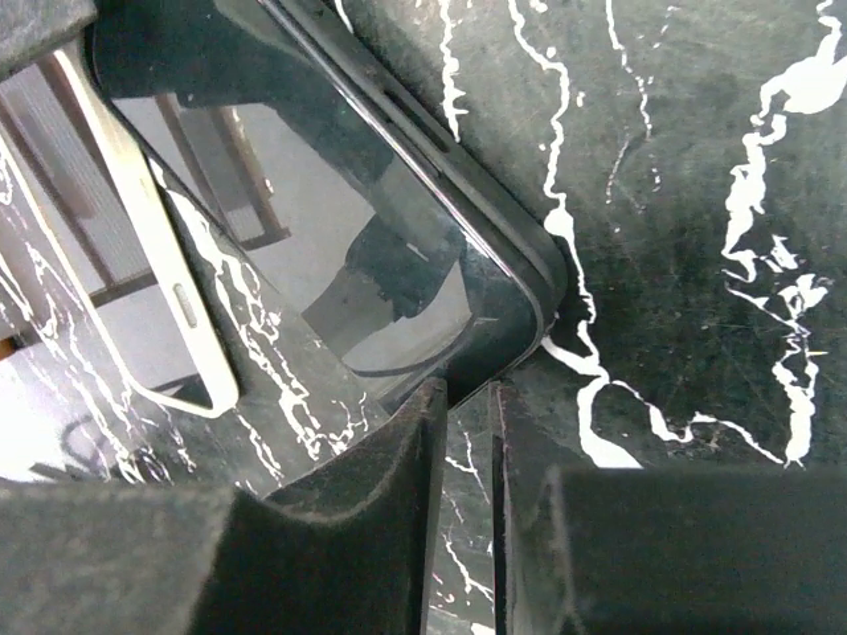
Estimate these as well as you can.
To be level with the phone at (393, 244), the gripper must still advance 0.03 m.
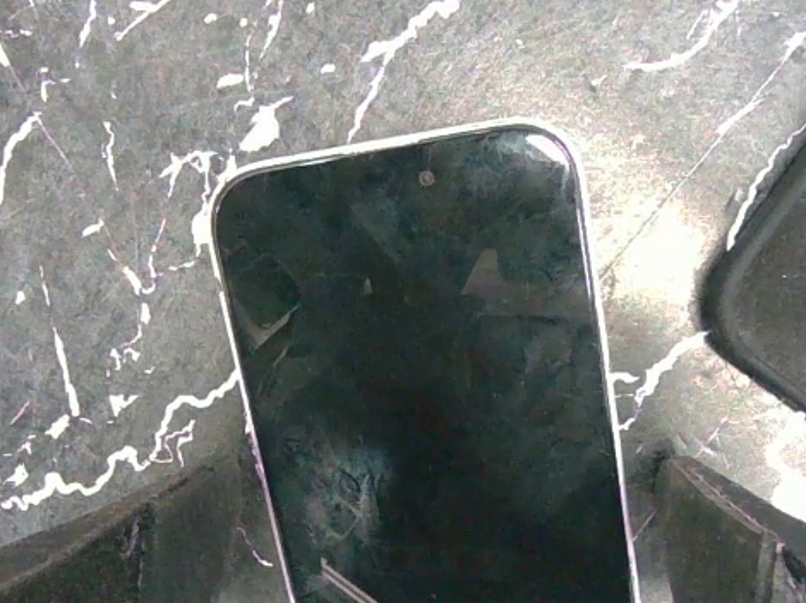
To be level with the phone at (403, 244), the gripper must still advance 0.03 m.
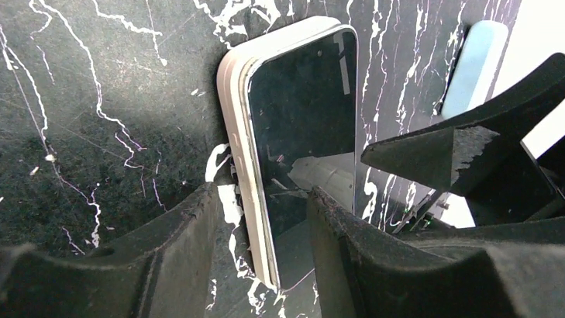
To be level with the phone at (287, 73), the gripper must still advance 0.03 m.
